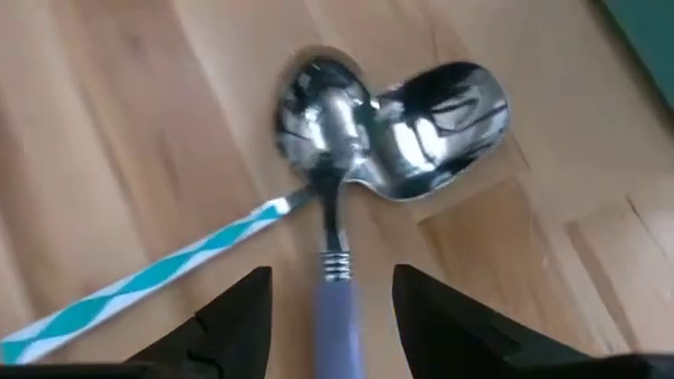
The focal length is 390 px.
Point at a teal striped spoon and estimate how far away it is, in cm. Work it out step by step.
Pixel: (149, 277)
Endpoints: (0, 359), (314, 192)
Apparent size = √((314 - 0)² + (359 - 192)²) = 356 px
Real size ≈ 11.3 cm
Distance = focal length × real size / apparent size = 390 × 11.3 / 356 = 12.4 cm
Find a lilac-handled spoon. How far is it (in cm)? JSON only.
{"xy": [330, 277], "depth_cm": 12.5}
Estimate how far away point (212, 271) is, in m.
0.130
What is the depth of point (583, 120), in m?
0.131
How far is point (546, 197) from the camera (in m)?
0.129
